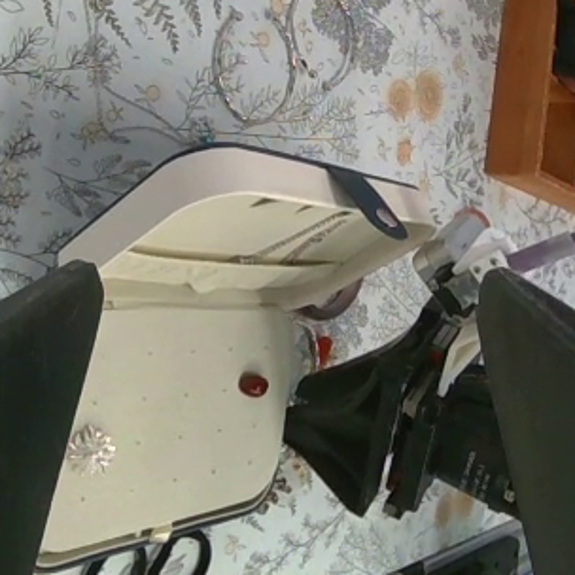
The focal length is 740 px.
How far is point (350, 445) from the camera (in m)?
0.39
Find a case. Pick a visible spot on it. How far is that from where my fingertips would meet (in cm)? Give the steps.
Where the fingertips would meet: at (278, 278), depth ≈ 14.9 cm
Case: at (237, 237), depth ≈ 31.3 cm
Forward = object depth - fingertip depth = 31.3 - 14.9 = 16.4 cm
Right of the fingertips ≈ -2.2 cm
Down from the fingertips ≈ 0.3 cm
Distance = √(forward² + right² + down²) = √(16.4² + (-2.2)² + 0.3²) = 16.5 cm
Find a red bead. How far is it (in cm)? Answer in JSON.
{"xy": [252, 384], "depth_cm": 38.1}
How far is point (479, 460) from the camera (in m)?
0.35
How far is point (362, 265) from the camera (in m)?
0.38
